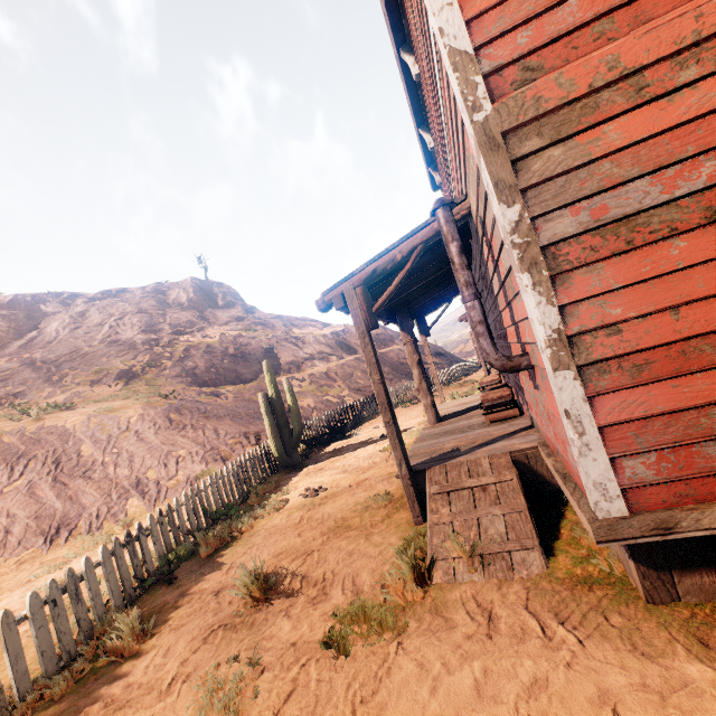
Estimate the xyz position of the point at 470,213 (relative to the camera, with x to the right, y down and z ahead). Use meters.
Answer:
(1.38, -1.77, 4.38)

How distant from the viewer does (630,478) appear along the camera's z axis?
7.79ft

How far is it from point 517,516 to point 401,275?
3.07m

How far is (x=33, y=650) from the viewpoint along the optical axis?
14.6 ft

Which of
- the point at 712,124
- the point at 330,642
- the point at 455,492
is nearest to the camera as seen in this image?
the point at 712,124

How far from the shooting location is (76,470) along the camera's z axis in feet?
36.1

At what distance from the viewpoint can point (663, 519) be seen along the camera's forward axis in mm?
2244

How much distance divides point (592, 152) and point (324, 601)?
4497mm

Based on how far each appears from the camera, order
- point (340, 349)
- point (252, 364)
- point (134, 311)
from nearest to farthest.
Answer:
point (252, 364) < point (340, 349) < point (134, 311)

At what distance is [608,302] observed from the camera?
238cm

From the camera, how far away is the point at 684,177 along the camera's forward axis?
7.30ft

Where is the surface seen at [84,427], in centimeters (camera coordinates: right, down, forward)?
(-996, 255, 1304)

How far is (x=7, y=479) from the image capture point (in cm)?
1051

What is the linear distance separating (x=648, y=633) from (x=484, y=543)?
1.39 metres

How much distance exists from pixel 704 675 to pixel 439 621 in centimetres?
162

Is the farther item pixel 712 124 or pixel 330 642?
pixel 330 642

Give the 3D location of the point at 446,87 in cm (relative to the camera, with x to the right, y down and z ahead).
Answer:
(79, -239, 317)

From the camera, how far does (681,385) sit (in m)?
2.28

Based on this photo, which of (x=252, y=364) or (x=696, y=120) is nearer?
(x=696, y=120)

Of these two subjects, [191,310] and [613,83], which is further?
[191,310]

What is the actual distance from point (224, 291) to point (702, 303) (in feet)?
167

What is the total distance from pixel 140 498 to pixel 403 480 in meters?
8.98

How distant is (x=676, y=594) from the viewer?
2420 millimetres
